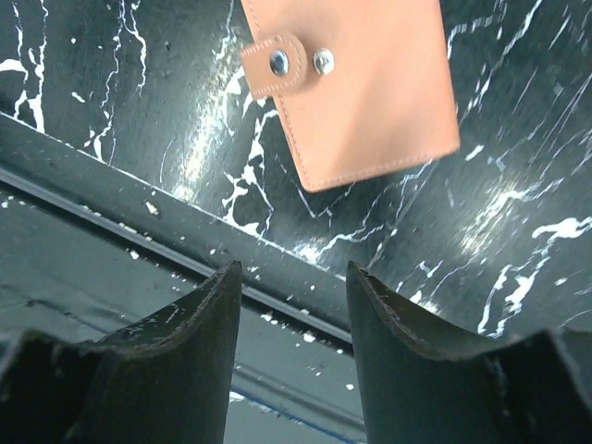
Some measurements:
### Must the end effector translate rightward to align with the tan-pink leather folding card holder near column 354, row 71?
yes

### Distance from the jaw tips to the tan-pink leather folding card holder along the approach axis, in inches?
2.4

